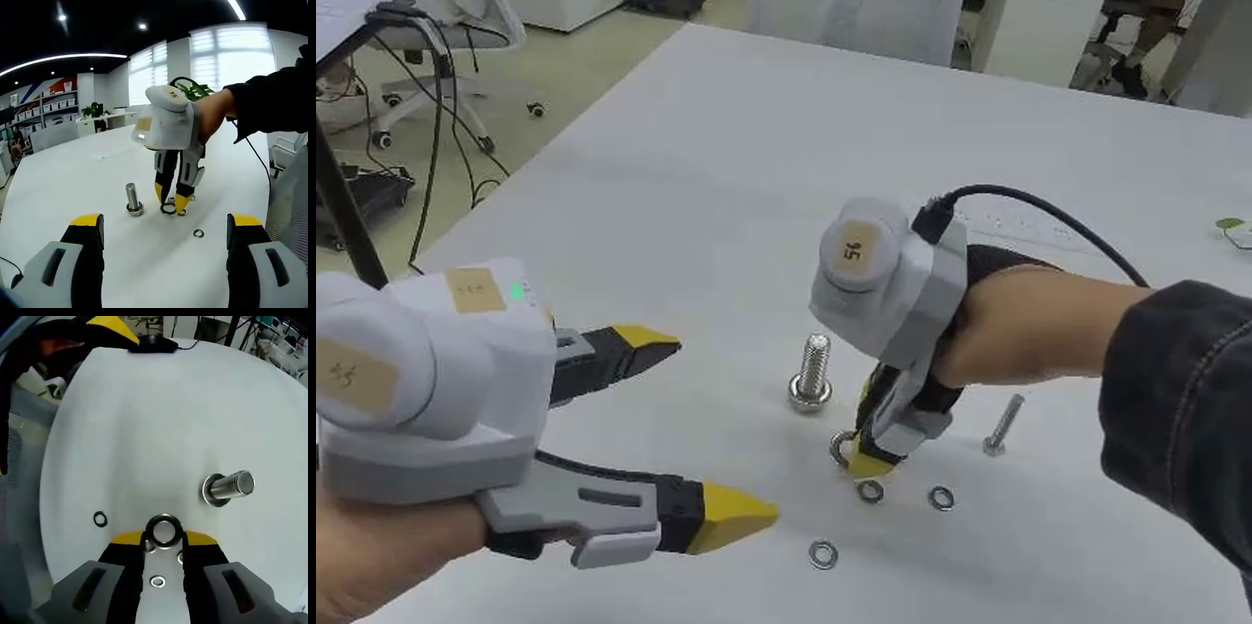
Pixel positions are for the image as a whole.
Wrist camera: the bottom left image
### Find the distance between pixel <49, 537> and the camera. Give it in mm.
Pixel <49, 537> sits 138 mm from the camera.

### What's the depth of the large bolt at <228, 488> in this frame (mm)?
Relative to the camera, the large bolt at <228, 488> sits at a depth of 91 mm.

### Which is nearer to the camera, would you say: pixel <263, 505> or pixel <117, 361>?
Of pixel <263, 505> and pixel <117, 361>, the camera is closer to pixel <263, 505>.

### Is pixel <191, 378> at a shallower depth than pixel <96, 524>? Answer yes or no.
No

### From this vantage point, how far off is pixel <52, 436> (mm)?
In this image, the depth of pixel <52, 436> is roughly 175 mm.

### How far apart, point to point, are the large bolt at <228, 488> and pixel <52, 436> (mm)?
distance from the large bolt at <228, 488> to pixel <52, 436> is roughly 248 mm

